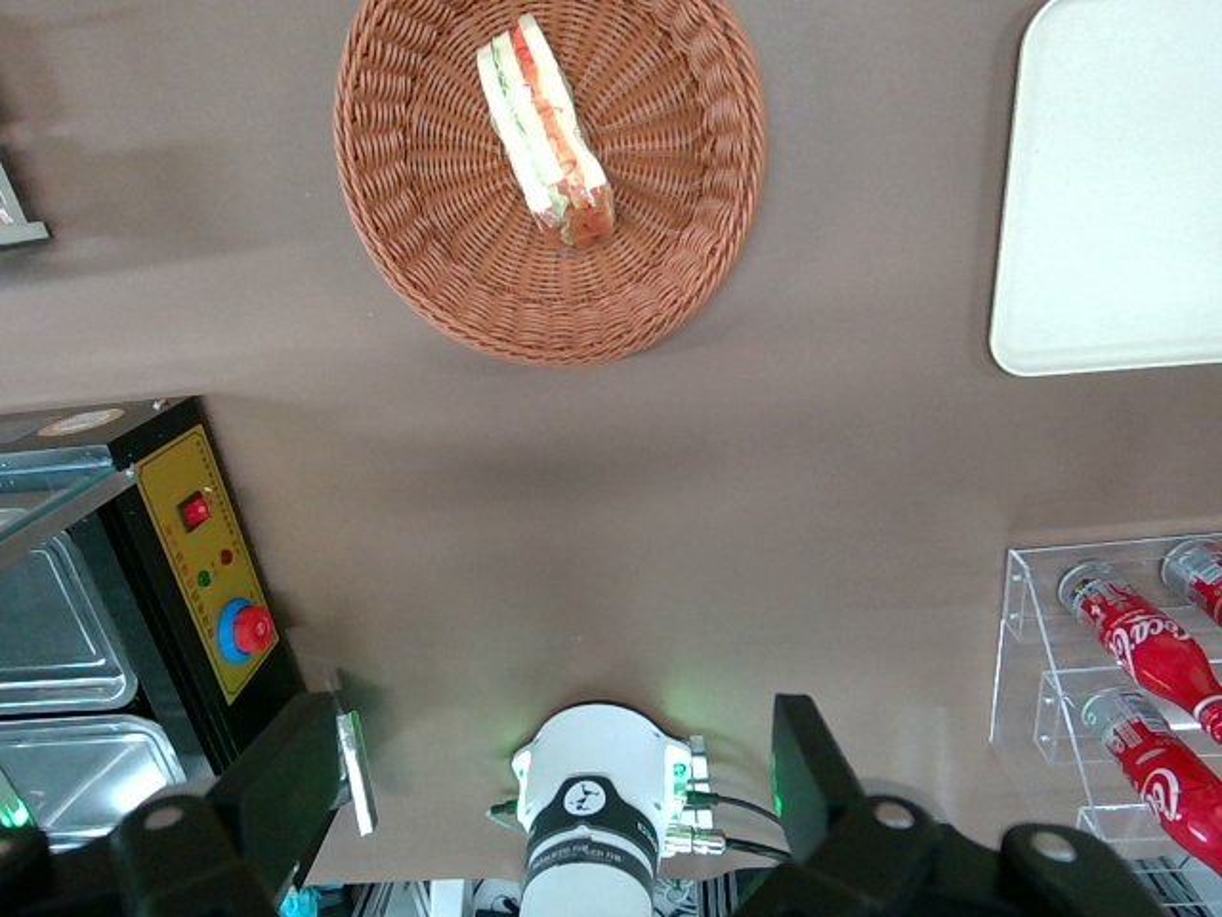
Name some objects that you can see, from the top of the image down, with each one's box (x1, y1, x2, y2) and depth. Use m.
round wicker basket: [334, 0, 766, 365], 0.520 m
white tray: [991, 0, 1222, 376], 0.553 m
wrapped sandwich: [477, 13, 615, 248], 0.454 m
clear plastic container: [0, 535, 137, 716], 0.618 m
clear plastic container: [991, 537, 1222, 906], 0.666 m
red soda bottle: [1058, 562, 1222, 743], 0.567 m
red soda bottle: [1083, 688, 1222, 875], 0.535 m
clear plastic container: [0, 714, 185, 850], 0.677 m

